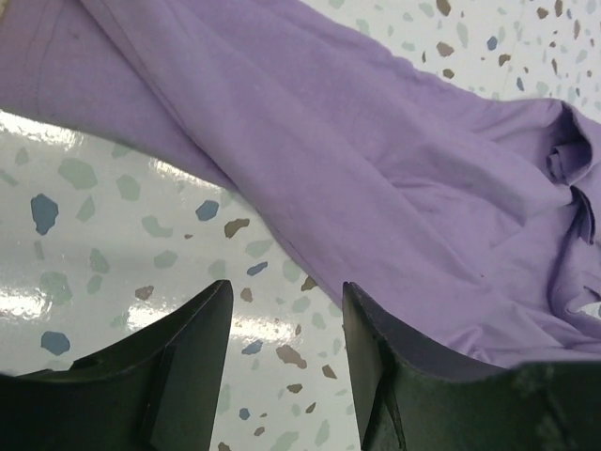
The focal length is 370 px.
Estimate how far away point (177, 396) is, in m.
0.082
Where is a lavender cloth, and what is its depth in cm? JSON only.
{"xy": [441, 197], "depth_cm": 33.6}
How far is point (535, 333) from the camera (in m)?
0.386
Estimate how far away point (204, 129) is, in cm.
23.2
